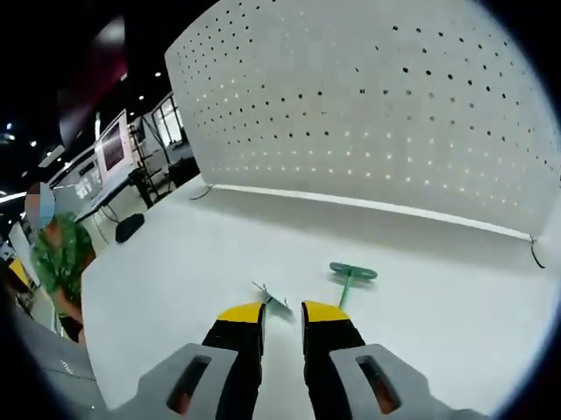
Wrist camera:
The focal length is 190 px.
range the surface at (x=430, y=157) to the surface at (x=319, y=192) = 16.5 centimeters
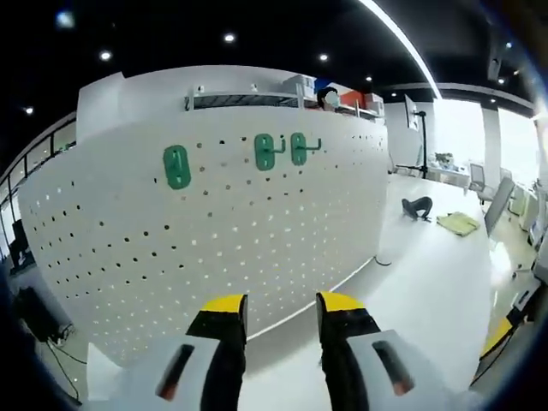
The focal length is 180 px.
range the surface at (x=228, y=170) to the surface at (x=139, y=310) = 22.0 centimeters
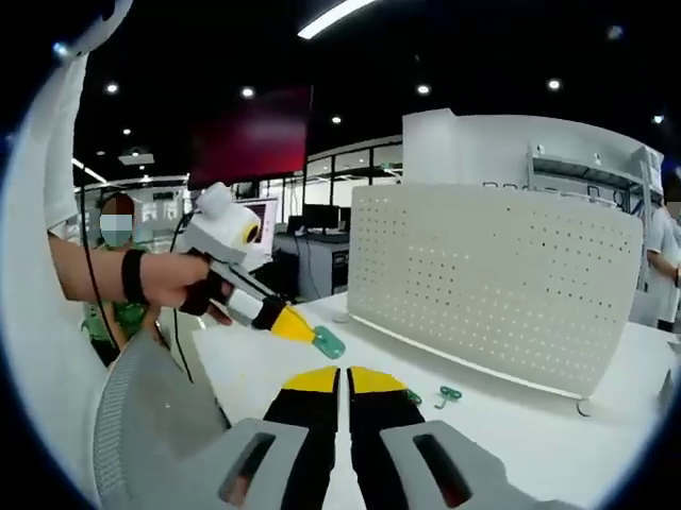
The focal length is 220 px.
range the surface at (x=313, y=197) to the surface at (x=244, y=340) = 508.3 centimeters
